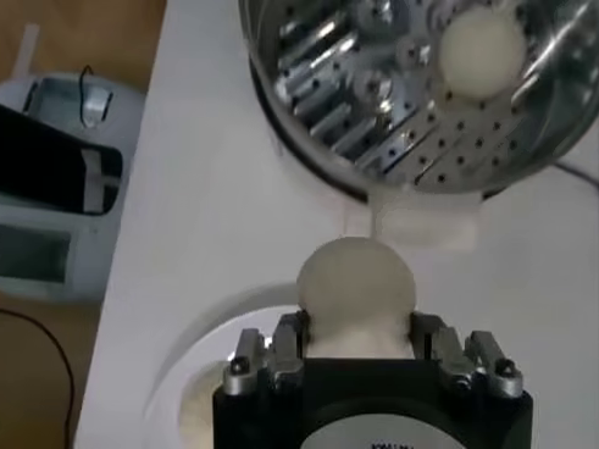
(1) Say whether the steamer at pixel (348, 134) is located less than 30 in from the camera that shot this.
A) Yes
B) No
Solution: A)
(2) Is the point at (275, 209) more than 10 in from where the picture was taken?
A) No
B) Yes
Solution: B)
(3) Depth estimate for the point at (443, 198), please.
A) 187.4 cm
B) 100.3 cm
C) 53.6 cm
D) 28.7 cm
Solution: D)
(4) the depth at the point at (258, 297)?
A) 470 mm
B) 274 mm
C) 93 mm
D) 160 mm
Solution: A)
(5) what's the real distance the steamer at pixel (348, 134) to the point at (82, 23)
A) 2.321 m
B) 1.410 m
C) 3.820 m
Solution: B)
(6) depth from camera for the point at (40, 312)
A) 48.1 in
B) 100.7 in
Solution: A)
